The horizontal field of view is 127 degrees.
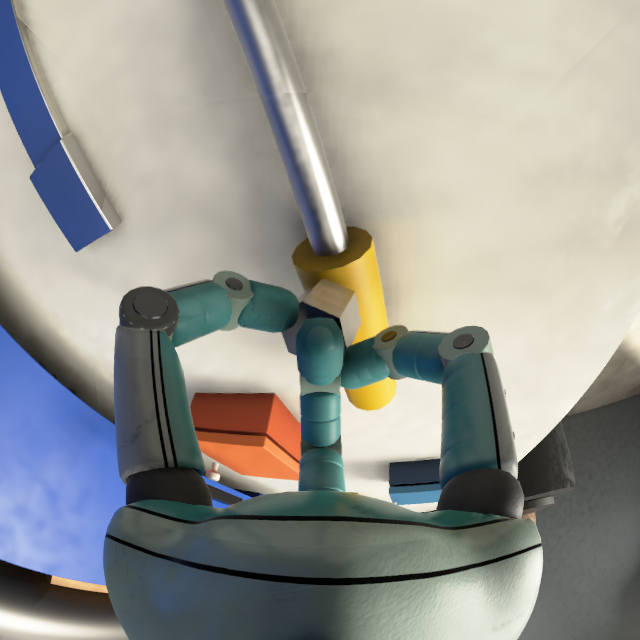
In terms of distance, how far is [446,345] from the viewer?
0.283 feet

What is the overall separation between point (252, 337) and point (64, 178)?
201mm

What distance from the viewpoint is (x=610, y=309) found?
17.1 centimetres

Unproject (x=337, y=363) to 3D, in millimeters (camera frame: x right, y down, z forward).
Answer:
(7, 16, 108)

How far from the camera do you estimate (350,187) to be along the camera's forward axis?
144 millimetres

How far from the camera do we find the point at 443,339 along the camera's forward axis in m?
0.09

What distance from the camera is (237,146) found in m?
0.13

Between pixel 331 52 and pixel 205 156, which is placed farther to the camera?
pixel 205 156

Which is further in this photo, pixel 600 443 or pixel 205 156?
pixel 600 443

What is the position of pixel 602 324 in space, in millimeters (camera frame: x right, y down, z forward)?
(273, 4, 185)

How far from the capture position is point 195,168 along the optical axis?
0.14m

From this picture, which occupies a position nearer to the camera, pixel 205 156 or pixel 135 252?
pixel 205 156

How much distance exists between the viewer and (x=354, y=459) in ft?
1.59

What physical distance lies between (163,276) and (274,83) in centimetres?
16.9

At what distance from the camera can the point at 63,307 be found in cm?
25.4

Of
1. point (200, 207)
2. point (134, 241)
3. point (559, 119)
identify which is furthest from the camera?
point (134, 241)

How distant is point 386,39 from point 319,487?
192 mm

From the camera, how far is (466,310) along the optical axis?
7.79 inches

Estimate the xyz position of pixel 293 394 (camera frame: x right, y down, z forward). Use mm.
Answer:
(-30, 83, 316)

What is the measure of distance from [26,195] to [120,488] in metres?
0.43

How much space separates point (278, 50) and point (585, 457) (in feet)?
11.13

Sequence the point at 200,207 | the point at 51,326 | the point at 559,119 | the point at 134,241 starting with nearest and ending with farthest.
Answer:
the point at 559,119, the point at 200,207, the point at 134,241, the point at 51,326
